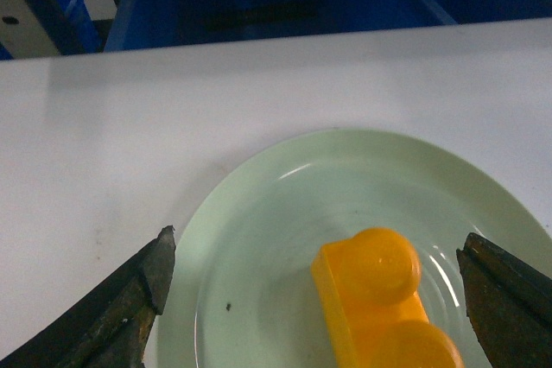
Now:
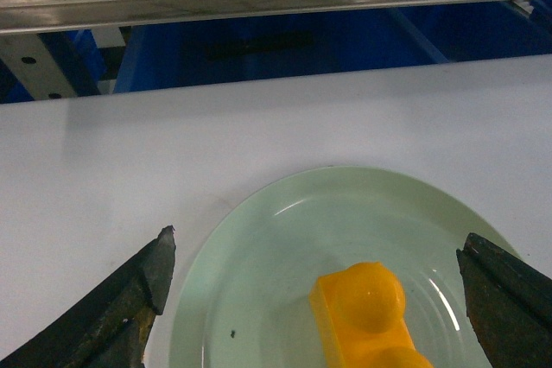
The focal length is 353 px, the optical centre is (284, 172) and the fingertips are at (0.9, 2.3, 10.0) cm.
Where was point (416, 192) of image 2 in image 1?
[427, 157]
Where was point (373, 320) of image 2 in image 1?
[384, 291]
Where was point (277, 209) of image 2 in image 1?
[277, 175]
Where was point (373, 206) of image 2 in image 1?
[381, 173]
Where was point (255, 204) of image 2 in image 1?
[252, 169]
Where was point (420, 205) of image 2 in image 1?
[431, 171]
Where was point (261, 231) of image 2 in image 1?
[259, 198]
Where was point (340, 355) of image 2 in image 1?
[347, 330]
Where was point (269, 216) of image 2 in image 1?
[268, 182]
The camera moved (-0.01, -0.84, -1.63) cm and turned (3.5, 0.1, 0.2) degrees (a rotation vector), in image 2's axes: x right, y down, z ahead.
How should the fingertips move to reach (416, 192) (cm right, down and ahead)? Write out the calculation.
In image 1: (427, 157)
Lens distortion: small
Without the rotation = (427, 157) rotated by (-3.5, -0.1, -0.2) degrees = (426, 178)
Parallax in y = 178 - 192 = -14 px
Pixels from centre = 178 - 172 = 6 px
Depth = (focal length * move down - pixels from centre * move ahead) / parallax = (353 * (-0.84) - 6 * (-1.63)) / (-14) = (-296.52 - (-9.78)) / (-14) = -286.74 / (-14) = 20.5 cm
Right of the camera = (x - centre x) * depth / focal length = (416 - 284) * 20.5 / 353 = 7.7 cm
Down from the camera = (y - centre y) * depth / focal length = (192 - 172) * 20.5 / 353 = 1.2 cm
From the fingertips = (right, down, depth) - fingertips = (7.7, 1.2, 20.5) - (0.9, 2.3, 10.0) = (6.8, -1.1, 10.5) cm
Between the fingers? no
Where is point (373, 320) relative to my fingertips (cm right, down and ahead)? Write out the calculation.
In image 1: (384, 291)
Lens distortion: small
Without the rotation = (384, 291) rotated by (-3.5, -0.1, -0.2) degrees = (386, 315)
Parallax in x = 386 - 373 = 13 px
Pixels from centre = 386 - 284 = 102 px
Depth = (focal length * move right - pixels from centre * move ahead) / parallax = (353 * (-0.01) - 102 * (-1.63)) / 13 = (-3.53 - (-166.26)) / 13 = 162.73 / 13 = 12.5 cm
Right of the camera = (x - centre x) * depth / focal length = (373 - 284) * 12.5 / 353 = 3.2 cm
Down from the camera = (y - centre y) * depth / focal length = (320 - 172) * 12.5 / 353 = 5.2 cm
From the fingertips = (right, down, depth) - fingertips = (3.2, 5.2, 12.5) - (0.9, 2.3, 10.0) = (2.3, 2.9, 2.5) cm
Between the fingers? no
